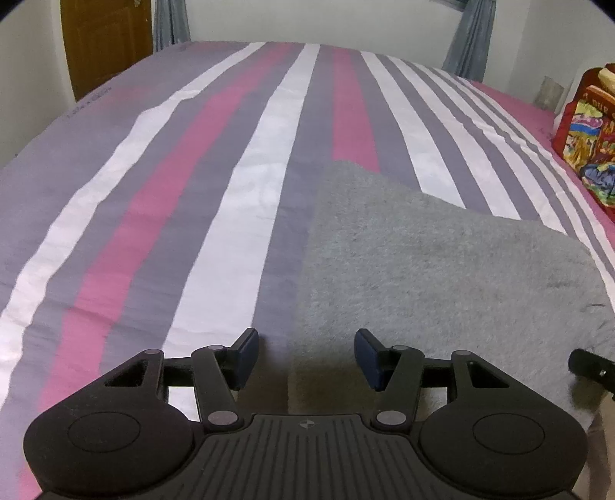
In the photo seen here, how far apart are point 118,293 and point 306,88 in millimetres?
479

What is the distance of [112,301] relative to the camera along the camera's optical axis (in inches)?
7.15

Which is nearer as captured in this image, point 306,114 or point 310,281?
point 310,281

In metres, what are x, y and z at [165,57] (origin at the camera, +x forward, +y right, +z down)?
(0.662, -0.463, -0.680)

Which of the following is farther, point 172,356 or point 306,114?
point 306,114

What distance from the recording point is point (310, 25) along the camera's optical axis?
127.8cm

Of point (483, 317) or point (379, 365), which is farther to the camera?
point (483, 317)

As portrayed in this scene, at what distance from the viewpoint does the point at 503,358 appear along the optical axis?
146 mm

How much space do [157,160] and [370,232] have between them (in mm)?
269

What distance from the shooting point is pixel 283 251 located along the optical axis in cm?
22.3

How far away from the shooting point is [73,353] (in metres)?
0.150

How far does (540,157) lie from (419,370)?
26.68 inches

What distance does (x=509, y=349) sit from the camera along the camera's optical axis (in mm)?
149

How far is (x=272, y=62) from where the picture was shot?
1.986 feet

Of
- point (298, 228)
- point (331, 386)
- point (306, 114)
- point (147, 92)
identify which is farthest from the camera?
point (147, 92)

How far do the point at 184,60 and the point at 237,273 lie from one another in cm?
80.1

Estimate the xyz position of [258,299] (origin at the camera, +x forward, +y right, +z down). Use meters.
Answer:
(0.195, -0.034, 0.022)

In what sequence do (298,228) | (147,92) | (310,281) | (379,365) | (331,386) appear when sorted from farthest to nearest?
1. (147,92)
2. (298,228)
3. (310,281)
4. (331,386)
5. (379,365)

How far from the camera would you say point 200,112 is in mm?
378

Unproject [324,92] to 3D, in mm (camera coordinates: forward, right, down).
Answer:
(462, 31, -324)

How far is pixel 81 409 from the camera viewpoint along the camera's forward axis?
0.049 m

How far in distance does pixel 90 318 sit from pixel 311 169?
0.837 feet

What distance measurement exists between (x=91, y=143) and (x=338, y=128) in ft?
1.252
